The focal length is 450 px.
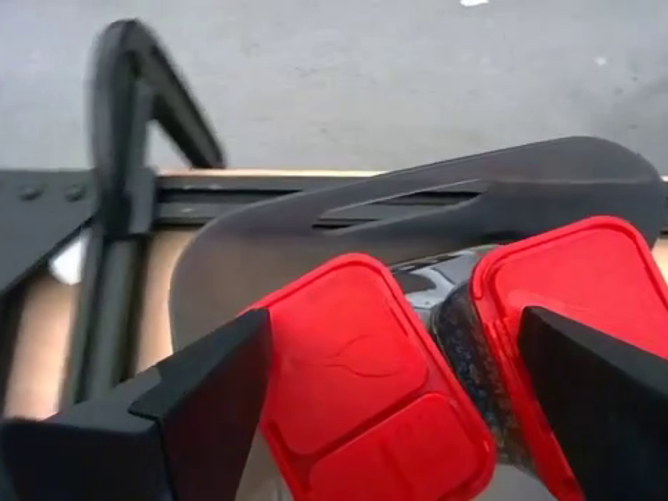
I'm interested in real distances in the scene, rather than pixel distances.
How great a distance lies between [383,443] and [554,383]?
3.9cm

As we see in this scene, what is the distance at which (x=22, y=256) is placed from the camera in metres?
0.189

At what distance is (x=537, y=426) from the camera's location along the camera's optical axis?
0.097 m

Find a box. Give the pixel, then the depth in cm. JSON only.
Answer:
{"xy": [586, 301], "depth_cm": 10.5}

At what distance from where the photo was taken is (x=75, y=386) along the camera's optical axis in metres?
0.177

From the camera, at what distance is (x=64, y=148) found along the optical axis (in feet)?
3.887

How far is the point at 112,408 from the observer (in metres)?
0.063

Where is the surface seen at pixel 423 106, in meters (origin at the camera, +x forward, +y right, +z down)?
(1.139, 0.229, -0.365)

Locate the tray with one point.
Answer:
(461, 176)

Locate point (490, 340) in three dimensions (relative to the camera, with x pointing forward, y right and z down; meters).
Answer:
(0.106, 0.037, 0.021)

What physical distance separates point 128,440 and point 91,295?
15.2cm

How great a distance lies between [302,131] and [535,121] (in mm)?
583

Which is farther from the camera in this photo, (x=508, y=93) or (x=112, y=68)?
(x=508, y=93)

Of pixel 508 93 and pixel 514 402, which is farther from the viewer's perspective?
pixel 508 93

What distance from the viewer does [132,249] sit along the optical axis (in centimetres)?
19.4

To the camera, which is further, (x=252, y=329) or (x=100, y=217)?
(x=100, y=217)

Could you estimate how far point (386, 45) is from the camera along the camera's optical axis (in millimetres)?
1192

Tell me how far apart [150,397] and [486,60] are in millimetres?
1288

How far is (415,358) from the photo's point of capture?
4.12 inches
